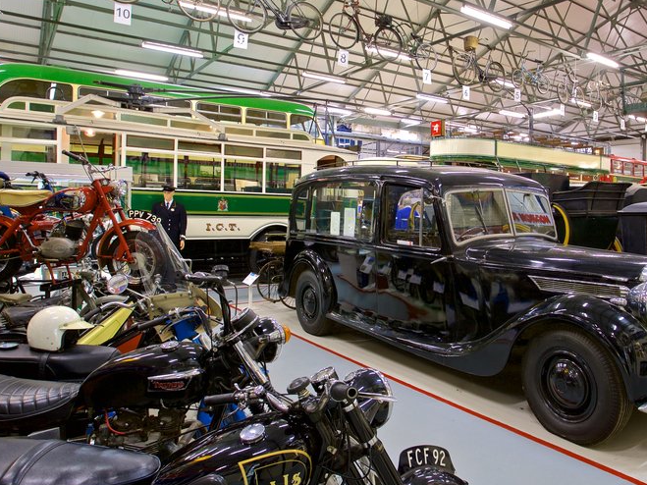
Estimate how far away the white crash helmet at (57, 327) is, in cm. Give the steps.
Endpoints: (26, 326), (94, 326)
Real size ≈ 30.9 cm
Apparent size = 94 − 26 = 68 px
Focal length ≈ 490 px
Depth = focal length × real size / apparent size = 490 × 30.9 / 68 = 222.7 cm
